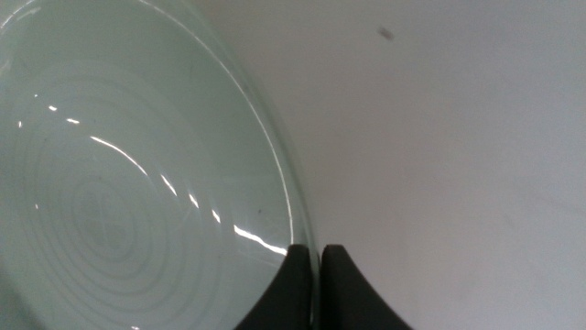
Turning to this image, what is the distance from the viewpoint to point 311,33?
18.0cm

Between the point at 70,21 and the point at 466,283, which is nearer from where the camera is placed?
the point at 70,21

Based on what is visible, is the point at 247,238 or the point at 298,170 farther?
the point at 298,170

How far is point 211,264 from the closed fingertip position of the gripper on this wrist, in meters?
0.07

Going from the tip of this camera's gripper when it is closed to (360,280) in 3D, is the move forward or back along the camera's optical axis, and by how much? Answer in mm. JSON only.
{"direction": "back", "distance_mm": 25}

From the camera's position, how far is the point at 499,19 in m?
0.17

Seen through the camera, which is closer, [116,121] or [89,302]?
[116,121]

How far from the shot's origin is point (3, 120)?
165mm

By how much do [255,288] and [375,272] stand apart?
59 mm

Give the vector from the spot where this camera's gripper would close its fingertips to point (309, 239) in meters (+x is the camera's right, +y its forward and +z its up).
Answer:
(0.001, 0.077, -0.004)

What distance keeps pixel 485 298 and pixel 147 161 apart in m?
0.16

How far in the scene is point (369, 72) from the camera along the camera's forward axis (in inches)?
7.03

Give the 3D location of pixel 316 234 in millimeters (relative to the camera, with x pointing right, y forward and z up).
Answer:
(11, 195, -33)

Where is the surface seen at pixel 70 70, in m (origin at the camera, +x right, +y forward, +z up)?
(-0.086, 0.160, 0.036)

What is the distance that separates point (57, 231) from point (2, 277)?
36 millimetres

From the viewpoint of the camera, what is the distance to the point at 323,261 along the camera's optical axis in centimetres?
10.4

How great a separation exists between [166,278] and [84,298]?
42 mm

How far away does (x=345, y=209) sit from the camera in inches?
7.52

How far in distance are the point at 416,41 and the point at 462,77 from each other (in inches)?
0.96

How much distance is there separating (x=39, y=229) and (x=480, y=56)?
199 millimetres

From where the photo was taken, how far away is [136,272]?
0.18 m

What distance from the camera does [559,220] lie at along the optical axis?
175 mm

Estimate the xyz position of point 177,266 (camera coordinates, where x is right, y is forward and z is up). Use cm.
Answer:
(-4.9, 17.4, -4.3)

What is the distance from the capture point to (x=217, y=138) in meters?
0.16

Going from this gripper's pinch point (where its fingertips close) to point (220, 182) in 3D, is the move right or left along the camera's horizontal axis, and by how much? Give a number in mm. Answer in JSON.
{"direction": "left", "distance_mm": 36}
